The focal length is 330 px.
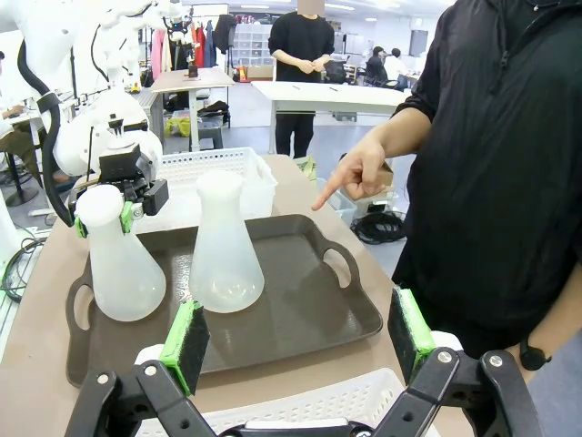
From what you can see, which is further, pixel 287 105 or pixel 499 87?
pixel 287 105

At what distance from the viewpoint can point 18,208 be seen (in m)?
2.344

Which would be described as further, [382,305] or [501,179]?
[382,305]

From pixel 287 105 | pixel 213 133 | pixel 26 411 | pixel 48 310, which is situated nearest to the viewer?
pixel 26 411

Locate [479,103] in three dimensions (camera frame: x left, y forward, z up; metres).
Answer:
(-0.260, 0.370, 0.168)

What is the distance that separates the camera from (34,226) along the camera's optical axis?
209.4 centimetres

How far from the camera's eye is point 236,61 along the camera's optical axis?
5.629 m

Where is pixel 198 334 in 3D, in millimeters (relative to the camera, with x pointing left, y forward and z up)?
(36, 129, -44)

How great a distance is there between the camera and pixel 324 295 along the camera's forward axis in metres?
0.480

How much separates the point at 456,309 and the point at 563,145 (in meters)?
0.300

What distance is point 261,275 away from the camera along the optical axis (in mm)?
483

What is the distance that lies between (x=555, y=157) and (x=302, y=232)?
0.466 metres

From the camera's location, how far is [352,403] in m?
0.311

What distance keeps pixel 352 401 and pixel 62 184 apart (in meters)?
3.162

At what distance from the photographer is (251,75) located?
5648 millimetres

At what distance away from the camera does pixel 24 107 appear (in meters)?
1.844

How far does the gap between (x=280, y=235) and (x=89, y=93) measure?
2.638 metres

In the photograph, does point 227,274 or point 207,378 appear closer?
point 207,378

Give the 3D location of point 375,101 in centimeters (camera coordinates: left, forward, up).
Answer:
(-59.2, 202.6, 83.6)

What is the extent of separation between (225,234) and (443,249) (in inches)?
12.90

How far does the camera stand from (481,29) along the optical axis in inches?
13.59

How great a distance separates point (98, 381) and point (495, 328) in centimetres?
50.8

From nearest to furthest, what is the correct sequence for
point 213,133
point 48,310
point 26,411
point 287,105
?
point 26,411 < point 48,310 < point 287,105 < point 213,133
